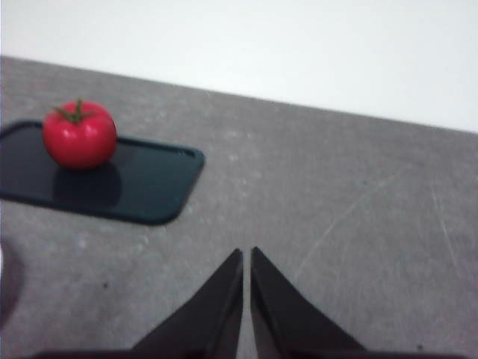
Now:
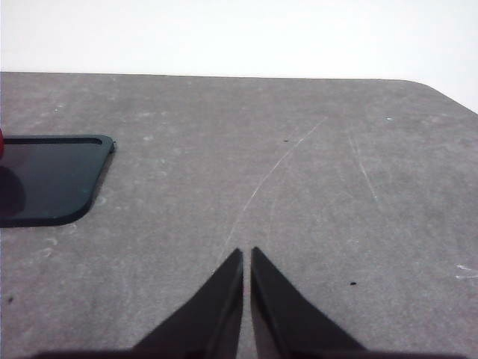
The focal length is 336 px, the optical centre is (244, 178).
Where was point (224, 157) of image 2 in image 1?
[301, 188]
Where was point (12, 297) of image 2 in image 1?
[107, 283]
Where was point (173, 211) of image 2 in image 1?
[249, 233]
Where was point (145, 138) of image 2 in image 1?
[230, 157]
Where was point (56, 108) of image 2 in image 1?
[157, 116]
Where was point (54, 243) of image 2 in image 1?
[146, 242]
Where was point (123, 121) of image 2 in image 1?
[213, 137]
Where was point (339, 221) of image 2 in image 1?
[413, 280]
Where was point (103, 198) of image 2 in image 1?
[190, 208]
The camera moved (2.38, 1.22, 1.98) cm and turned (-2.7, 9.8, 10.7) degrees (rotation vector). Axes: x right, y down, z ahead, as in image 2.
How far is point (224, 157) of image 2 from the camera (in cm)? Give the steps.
In image 1: (301, 188)
Lens distortion: small
Corrected for the turn = (301, 188) rotated by (2.7, -9.8, -10.7) degrees = (243, 167)
Parallax in x = 243 - 224 = 19 px
Pixels from centre = 243 - 244 = -1 px
Depth = (focal length × move right - pixels from centre × move ahead) / parallax = (336 × 2.38 - (-1) × 1.98) / 19 = (799.68 - (-1.98)) / 19 = 801.66 / 19 = 42.2 cm
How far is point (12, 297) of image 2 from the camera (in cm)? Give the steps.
In image 1: (107, 283)
Lens distortion: small
Corrected for the turn = (107, 283) rotated by (2.7, -9.8, -10.7) degrees = (60, 305)
Parallax in x = 60 - 12 = 48 px
Pixels from centre = 60 - 244 = -184 px
Depth = (focal length × move right - pixels from centre × move ahead) / parallax = (336 × 2.38 - (-184) × 1.98) / 48 = (799.68 - (-364.32)) / 48 = 1164 / 48 = 24.2 cm
